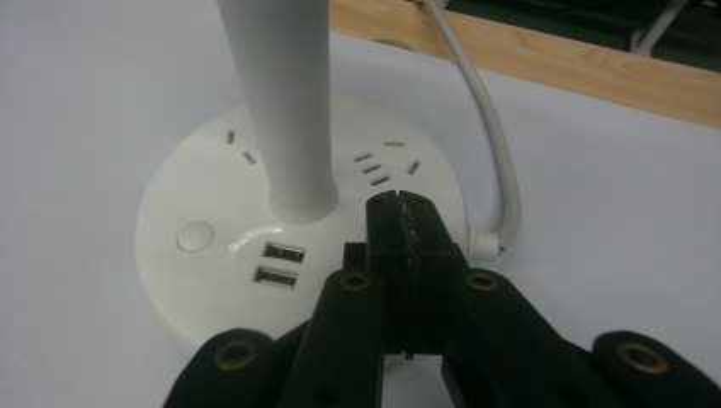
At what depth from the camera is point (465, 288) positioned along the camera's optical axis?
0.07 meters

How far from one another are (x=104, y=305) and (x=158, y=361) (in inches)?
1.28

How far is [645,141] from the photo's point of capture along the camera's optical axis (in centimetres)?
20.1

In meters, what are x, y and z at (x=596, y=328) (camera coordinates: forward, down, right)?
(0.142, 0.048, 0.091)

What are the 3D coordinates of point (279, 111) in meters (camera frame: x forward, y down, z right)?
(0.090, -0.022, -0.019)

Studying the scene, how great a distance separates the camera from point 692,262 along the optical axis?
0.16 m

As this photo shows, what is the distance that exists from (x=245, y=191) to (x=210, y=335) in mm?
51

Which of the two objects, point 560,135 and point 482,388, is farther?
point 560,135

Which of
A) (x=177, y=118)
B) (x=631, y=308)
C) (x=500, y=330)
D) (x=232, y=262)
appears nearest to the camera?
(x=500, y=330)

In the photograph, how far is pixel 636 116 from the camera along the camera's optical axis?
21.2 centimetres

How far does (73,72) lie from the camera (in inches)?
8.39

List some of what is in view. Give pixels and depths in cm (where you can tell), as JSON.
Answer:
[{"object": "stem", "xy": [281, 102], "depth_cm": 8.8}, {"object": "round button", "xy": [194, 235], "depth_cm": 12.3}, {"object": "white cord", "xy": [492, 128]}]

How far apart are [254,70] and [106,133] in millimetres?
149

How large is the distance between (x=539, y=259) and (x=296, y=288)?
0.11m

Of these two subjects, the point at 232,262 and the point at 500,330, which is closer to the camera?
the point at 500,330

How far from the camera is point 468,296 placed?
0.224 ft

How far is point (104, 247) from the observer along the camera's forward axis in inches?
5.95

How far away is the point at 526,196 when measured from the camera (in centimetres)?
17.6
